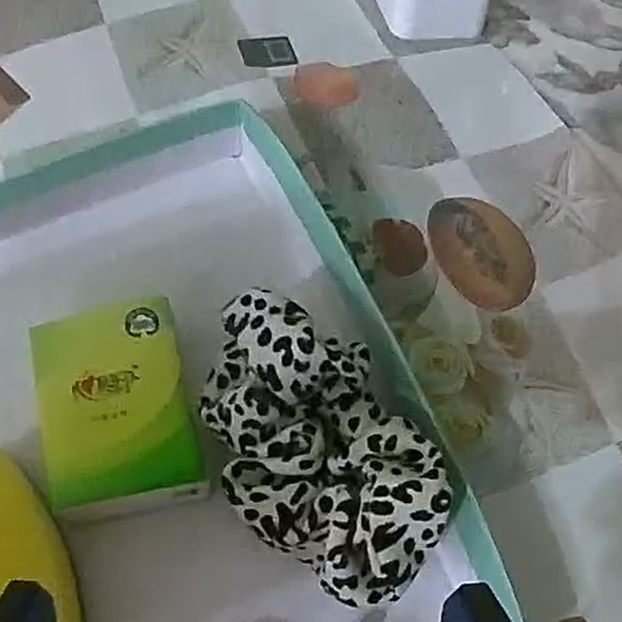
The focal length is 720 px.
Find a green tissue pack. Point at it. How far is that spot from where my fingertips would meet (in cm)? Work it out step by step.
Where the fingertips would meet: at (246, 600), depth ≈ 12.9 cm
Green tissue pack: at (121, 442), depth ≈ 21.0 cm
Forward = object depth − fingertip depth = 21.0 − 12.9 = 8.1 cm
Right of the fingertips ≈ -3.6 cm
Down from the fingertips ≈ -2.5 cm
Distance = √(forward² + right² + down²) = √(8.1² + (-3.6)² + (-2.5)²) = 9.2 cm
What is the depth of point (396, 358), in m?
0.212
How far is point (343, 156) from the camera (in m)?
0.279
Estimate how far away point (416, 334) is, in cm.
24.8
